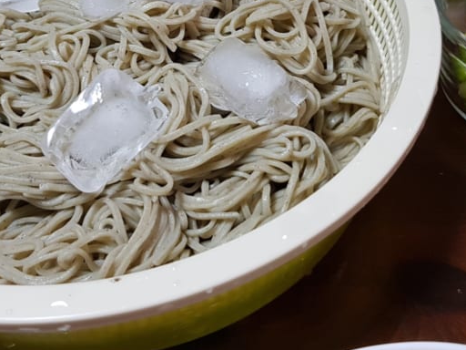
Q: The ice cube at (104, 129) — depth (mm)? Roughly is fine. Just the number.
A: 345
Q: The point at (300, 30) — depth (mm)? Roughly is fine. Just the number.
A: 384
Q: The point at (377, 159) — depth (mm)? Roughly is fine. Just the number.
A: 307
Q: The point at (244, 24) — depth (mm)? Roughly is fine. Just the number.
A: 391
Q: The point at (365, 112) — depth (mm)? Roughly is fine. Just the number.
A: 372
